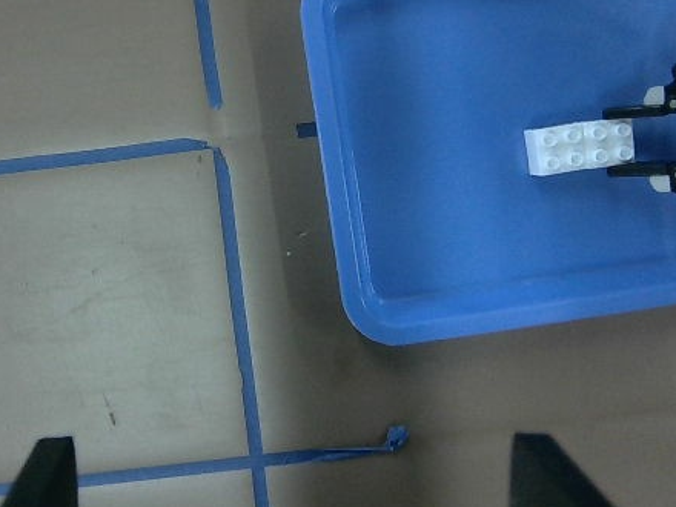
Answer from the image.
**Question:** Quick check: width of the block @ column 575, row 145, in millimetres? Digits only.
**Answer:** 33

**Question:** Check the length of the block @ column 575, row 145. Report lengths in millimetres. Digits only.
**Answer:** 71

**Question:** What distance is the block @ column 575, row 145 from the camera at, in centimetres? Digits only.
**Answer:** 48.4

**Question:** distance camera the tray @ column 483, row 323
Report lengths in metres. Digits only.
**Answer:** 0.485

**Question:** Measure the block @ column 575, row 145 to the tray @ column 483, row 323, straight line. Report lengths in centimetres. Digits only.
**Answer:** 13.7

